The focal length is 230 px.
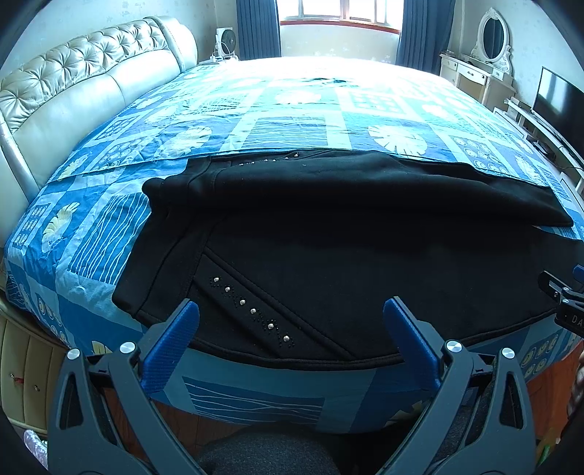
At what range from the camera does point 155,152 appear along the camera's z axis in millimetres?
377

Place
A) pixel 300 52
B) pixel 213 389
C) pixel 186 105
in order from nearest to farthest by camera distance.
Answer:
pixel 213 389 → pixel 186 105 → pixel 300 52

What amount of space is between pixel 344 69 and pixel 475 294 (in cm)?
108.0

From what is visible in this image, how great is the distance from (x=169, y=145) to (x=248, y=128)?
17.0cm

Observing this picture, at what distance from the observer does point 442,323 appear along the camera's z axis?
142 millimetres

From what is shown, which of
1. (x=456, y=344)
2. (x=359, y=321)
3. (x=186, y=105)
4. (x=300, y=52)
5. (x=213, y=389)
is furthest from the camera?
(x=300, y=52)

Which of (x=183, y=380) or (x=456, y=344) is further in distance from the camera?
(x=183, y=380)

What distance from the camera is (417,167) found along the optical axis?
28.2cm

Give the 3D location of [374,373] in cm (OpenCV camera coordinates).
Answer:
(7.0, 11.5, 15.3)

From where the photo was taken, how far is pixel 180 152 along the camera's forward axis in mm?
363

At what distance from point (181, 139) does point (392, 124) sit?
1.469 feet

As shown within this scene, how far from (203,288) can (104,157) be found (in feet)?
1.77

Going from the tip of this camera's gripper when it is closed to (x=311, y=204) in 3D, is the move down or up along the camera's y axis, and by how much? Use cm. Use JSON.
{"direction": "up", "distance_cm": 6.6}

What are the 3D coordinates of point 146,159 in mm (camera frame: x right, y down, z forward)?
(-293, -155, 367)

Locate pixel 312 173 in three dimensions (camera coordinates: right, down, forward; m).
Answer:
(0.021, -0.064, 0.223)

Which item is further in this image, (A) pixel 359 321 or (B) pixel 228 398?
(B) pixel 228 398

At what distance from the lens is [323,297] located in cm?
16.5

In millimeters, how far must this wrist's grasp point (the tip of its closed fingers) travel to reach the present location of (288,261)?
59

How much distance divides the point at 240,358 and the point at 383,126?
453 millimetres

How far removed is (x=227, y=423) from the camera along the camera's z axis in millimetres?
195

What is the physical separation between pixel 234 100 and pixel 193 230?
0.50 m

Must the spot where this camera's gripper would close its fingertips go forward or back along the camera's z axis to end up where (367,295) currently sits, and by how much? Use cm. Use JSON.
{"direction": "forward", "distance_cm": 3.3}

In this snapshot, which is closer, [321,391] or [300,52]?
[321,391]

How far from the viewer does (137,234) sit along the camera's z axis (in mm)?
238

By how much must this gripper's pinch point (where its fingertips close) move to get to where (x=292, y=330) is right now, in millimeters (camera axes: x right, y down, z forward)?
(1, 31, 15)

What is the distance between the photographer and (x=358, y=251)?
0.625 feet

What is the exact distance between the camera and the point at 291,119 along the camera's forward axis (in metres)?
0.41
